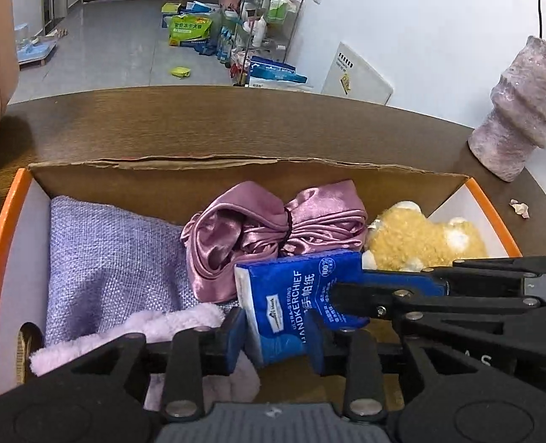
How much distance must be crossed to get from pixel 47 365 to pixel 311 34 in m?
1.698

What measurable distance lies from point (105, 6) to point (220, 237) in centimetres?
414.4

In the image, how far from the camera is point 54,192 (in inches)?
5.88

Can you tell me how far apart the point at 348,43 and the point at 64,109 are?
1212 mm

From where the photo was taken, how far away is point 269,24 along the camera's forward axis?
5.060 ft

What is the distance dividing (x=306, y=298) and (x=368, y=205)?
10.1cm

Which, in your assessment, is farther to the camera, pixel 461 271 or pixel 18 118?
pixel 18 118

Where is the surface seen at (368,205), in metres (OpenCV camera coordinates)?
(0.071, -0.013, 0.229)

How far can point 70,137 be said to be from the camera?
0.250 metres

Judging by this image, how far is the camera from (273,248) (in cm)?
18.0

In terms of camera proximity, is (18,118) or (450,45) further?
(450,45)

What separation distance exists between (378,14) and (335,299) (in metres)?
1.205

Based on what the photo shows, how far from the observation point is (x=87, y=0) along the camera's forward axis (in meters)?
2.796

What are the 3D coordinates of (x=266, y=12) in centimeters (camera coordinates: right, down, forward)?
(-3.7, -113.5, 143.3)

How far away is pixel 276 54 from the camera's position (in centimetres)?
169.6

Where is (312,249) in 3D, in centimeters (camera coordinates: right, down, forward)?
(2.4, 1.7, 19.0)

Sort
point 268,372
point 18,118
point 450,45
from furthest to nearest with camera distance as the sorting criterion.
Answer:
point 450,45 > point 18,118 > point 268,372

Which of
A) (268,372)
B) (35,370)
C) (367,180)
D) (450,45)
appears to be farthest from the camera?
(450,45)

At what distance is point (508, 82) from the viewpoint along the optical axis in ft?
1.138

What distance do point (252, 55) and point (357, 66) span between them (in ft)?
2.725

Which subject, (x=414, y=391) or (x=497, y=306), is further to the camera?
(x=497, y=306)

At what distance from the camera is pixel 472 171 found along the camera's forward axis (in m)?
0.403

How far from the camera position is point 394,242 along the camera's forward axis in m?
0.197
